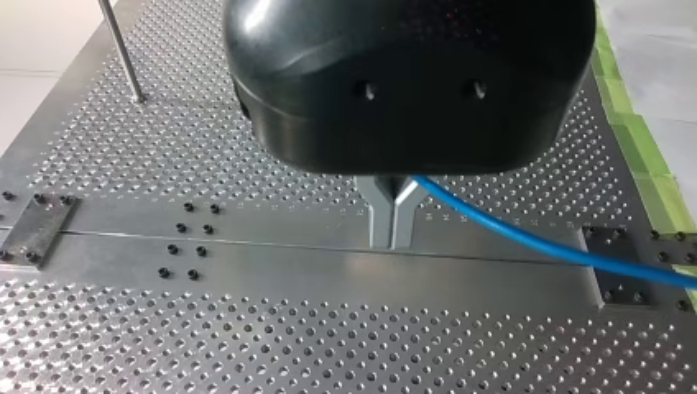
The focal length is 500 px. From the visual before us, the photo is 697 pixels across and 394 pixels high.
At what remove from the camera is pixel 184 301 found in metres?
0.498

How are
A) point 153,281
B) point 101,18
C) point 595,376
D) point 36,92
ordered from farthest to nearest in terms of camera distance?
point 36,92 > point 101,18 > point 153,281 > point 595,376

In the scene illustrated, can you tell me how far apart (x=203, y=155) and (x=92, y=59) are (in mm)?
291

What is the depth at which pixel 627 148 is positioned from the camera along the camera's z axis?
0.658m

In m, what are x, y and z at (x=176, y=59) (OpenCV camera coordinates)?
(-0.272, -0.234, 0.768)

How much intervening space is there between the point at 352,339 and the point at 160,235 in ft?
0.799

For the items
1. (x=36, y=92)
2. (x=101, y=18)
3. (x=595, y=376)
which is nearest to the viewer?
(x=595, y=376)

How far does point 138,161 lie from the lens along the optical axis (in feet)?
2.049

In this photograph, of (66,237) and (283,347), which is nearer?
(283,347)

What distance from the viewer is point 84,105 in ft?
2.274

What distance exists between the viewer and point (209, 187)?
23.57 inches

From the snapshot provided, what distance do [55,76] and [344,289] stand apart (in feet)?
5.890

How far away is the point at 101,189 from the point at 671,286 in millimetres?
641

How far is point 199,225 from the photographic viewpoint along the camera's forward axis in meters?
0.560

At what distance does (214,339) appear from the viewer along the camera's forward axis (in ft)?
1.550

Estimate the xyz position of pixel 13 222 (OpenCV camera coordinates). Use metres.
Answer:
(-0.379, 0.011, 0.557)

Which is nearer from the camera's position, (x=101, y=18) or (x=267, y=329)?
(x=267, y=329)

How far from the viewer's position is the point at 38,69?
1808mm

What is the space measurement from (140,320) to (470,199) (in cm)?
38.2

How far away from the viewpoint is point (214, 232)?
555mm

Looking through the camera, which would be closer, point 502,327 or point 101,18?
point 502,327

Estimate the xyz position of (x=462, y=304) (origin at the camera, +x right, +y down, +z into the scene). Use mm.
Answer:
(109, 93, 502)

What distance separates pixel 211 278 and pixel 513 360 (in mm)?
308
